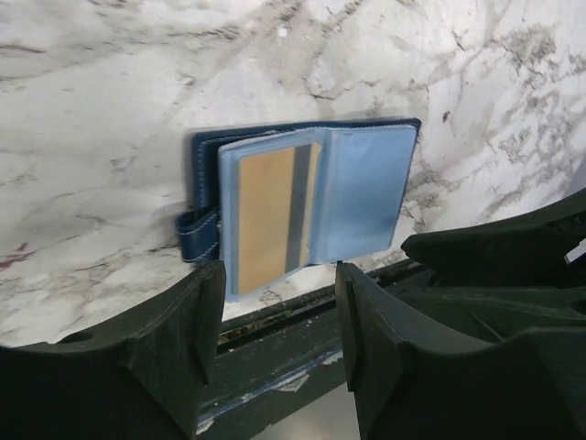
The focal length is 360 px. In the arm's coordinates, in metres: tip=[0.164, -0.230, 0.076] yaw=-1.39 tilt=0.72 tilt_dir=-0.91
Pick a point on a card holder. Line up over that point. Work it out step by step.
Card holder: pixel (308, 192)
Spot straight below the gripper: (226, 223)
Gap right in the picture ≈ 0.056 m
Gap up in the picture ≈ -0.003 m
Picture right, in the arm's axes = (cos(yaw), sin(yaw)) = (cos(-1.39), sin(-1.39)) = (0.180, -0.984)
Picture up, in the arm's axes = (-sin(yaw), cos(yaw)) = (0.984, 0.180)
Move = gap right × picture right + gap up × picture up = 0.056 × (0.180, -0.984) + (-0.003) × (0.984, 0.180) = (0.007, -0.056) m
New position = tip + move = (0.164, -0.230) + (0.007, -0.056) = (0.171, -0.286) m
Length of the move = √(0.007² + (-0.056)²) = 0.056 m
Already lined up (within 0.02 m)? 0.056 ≥ 0.02, so no
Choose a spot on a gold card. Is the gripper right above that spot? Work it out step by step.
Gold card: pixel (276, 179)
Spot straight below the gripper: (226, 223)
Gap right in the picture ≈ 0.033 m
Gap up in the picture ≈ 0.013 m
Picture right, in the arm's axes = (cos(yaw), sin(yaw)) = (cos(-1.39), sin(-1.39)) = (0.180, -0.984)
Picture up, in the arm's axes = (-sin(yaw), cos(yaw)) = (0.984, 0.180)
Move = gap right × picture right + gap up × picture up = 0.033 × (0.180, -0.984) + 0.013 × (0.984, 0.180) = (0.019, -0.030) m
New position = tip + move = (0.164, -0.230) + (0.019, -0.030) = (0.183, -0.260) m
Length of the move = √(0.019² + (-0.030)²) = 0.036 m
Lined up (within 0.02 m)? 0.036 ≥ 0.02, so no
